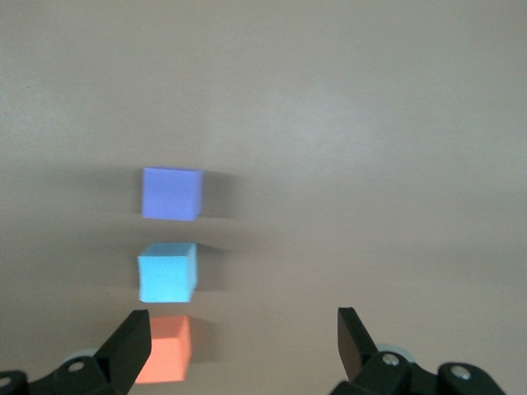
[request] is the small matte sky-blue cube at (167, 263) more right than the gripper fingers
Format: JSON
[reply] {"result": false}
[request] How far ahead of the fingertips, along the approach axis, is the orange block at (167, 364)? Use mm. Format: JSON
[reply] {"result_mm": 226}
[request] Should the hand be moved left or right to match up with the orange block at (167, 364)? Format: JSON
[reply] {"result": "left"}
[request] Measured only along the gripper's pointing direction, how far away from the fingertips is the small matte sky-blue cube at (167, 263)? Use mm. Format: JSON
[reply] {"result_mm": 216}
